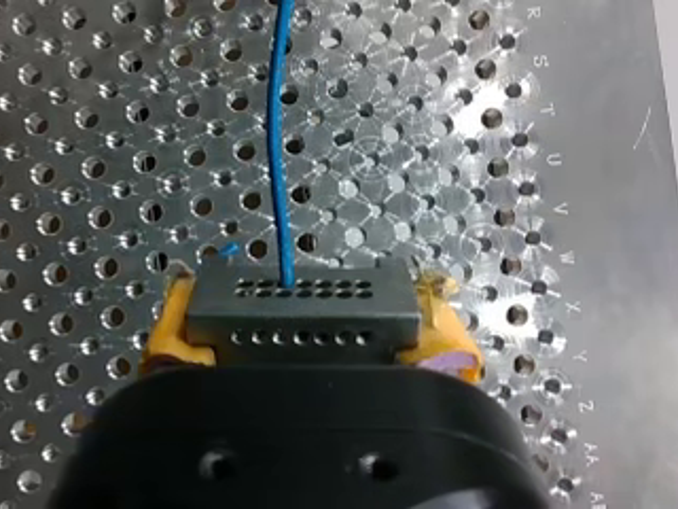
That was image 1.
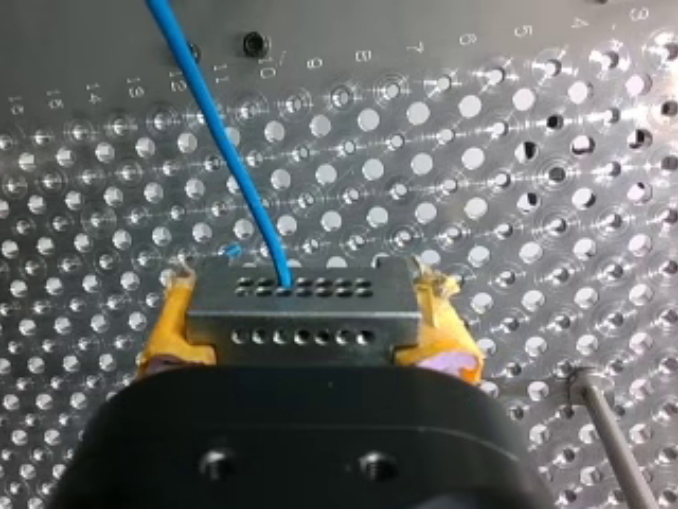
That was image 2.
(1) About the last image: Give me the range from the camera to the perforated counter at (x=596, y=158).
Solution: Roughly 25.4 cm.
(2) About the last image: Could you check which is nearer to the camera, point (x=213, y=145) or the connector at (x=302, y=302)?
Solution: The connector at (x=302, y=302).
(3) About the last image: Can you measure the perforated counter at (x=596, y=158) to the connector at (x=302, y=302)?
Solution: Roughly 17.9 cm.
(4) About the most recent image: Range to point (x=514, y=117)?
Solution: Roughly 25.5 cm.
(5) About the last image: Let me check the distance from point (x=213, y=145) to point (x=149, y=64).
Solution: Roughly 4.4 cm.
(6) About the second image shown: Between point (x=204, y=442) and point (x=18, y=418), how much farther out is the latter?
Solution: Roughly 25.1 cm.
